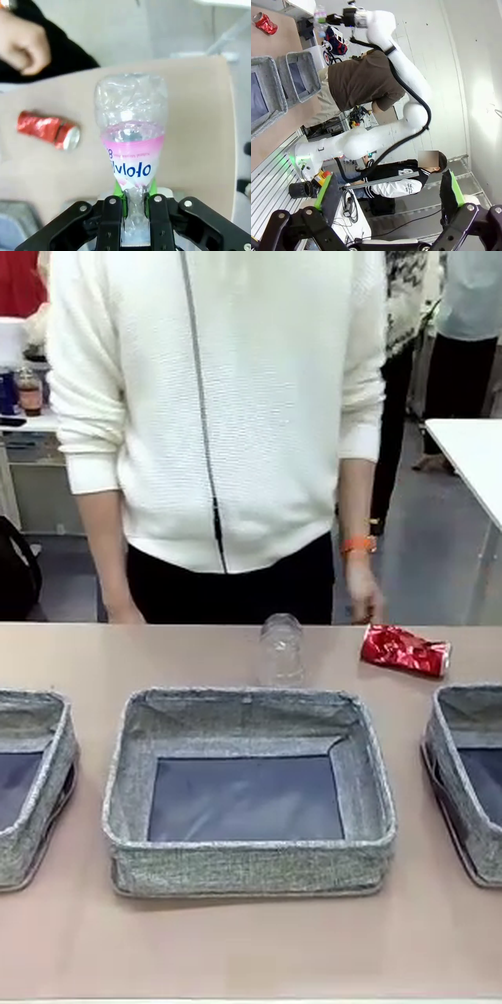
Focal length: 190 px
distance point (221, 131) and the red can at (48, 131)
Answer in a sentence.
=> Measured point to point, point (221, 131) and the red can at (48, 131) are 12.8 inches apart.
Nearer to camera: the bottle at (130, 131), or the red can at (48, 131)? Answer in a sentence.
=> From the camera's viewpoint, the closer of the bottle at (130, 131) and the red can at (48, 131) is the bottle.
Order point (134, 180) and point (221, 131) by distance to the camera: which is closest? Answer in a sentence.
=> Out of point (134, 180) and point (221, 131), closest to the camera is point (134, 180).
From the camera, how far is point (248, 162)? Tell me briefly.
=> Looking through the camera, point (248, 162) is about 46.7 inches away.
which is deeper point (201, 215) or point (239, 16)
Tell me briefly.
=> For point (201, 215) versus point (239, 16), the deeper object is point (239, 16).
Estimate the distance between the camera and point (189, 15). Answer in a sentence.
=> The estimated depth of point (189, 15) from the camera is 45.0 inches.
